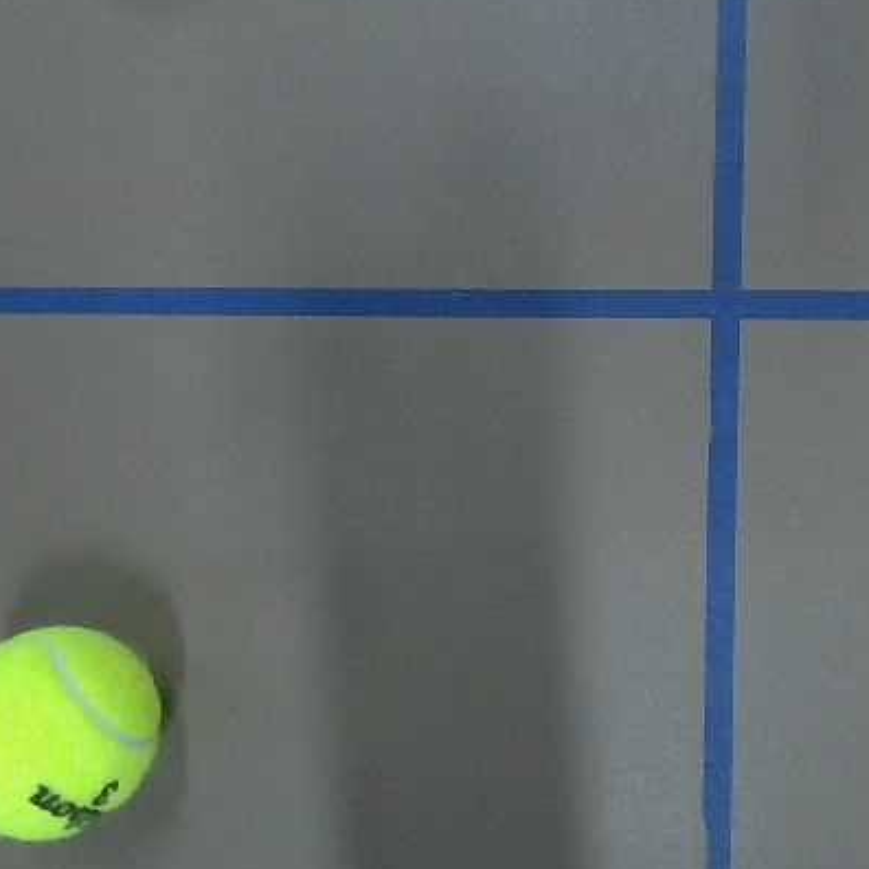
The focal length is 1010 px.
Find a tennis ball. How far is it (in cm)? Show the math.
Location: (44, 729)
Opposite edges: (46, 628), (46, 839)
Size in the image = 839 - 628 = 211 px
True size ~ 6.6 cm
Distance from the camera = focal length * true size / size in the image = 1010 * 6.6 / 211 = 31.6 cm
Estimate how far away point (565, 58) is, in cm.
35.6
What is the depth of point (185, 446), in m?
0.371
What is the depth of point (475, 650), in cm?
36.4
